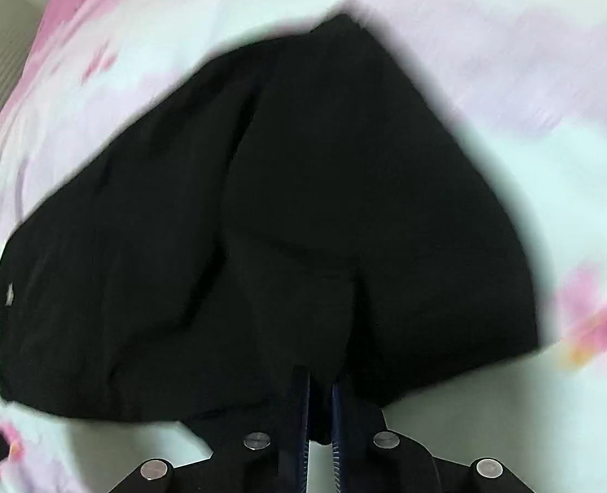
Compute the depth of the spot at (x=459, y=215) in camera coordinates.
~14.3 centimetres

Where along the depth axis is the spot at (x=123, y=397), counting from the camera?
~18.8 centimetres

The spot at (x=592, y=354) to the spot at (x=397, y=378), how far?
~10.0 centimetres

So how far away from us is the spot at (x=510, y=281) in this picture?
~12.7 centimetres

